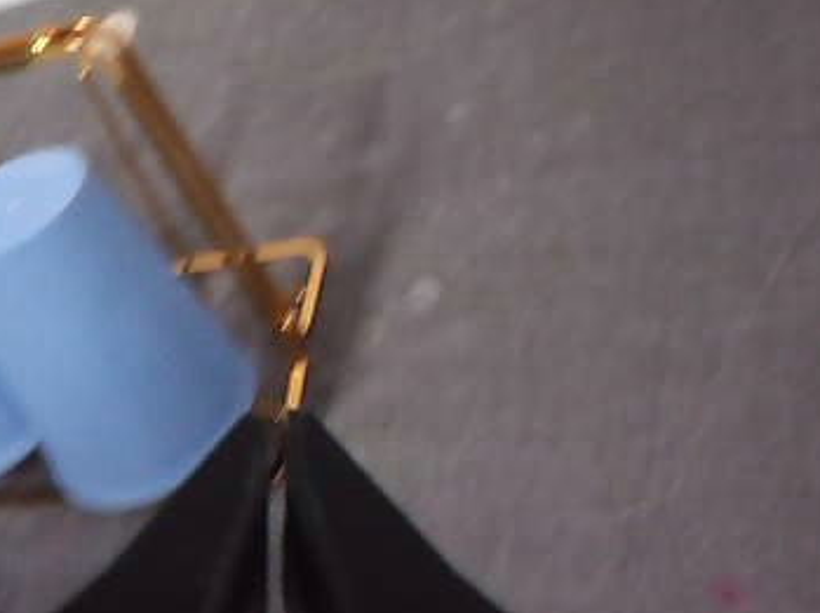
how much further does the gripper need to advance to be level with the blue cup located at (128, 379)
Use centimetres. Answer in JSON.
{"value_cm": 19.2}
Where does the blue cup located at (128, 379) sit, left or right, with respect to the gripper? Answer in JSON.
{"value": "left"}
